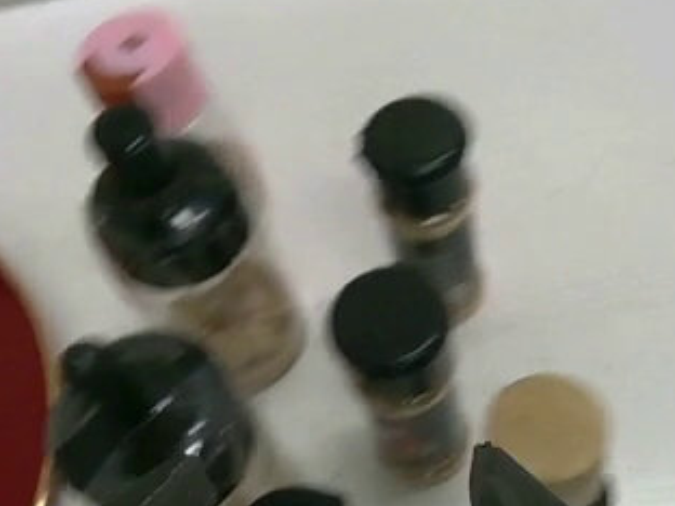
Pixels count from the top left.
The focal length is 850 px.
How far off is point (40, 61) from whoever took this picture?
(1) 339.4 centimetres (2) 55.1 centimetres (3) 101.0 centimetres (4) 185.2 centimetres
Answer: (2) 55.1 centimetres
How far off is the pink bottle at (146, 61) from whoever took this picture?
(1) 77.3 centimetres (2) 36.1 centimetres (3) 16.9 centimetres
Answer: (2) 36.1 centimetres
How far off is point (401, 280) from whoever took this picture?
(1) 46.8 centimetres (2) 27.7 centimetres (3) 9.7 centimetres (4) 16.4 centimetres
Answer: (2) 27.7 centimetres
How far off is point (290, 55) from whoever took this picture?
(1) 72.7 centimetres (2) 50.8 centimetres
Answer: (2) 50.8 centimetres
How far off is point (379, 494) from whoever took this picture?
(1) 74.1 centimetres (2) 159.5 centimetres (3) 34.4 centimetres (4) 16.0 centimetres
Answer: (3) 34.4 centimetres
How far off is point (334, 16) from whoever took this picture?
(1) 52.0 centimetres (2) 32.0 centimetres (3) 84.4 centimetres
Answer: (1) 52.0 centimetres
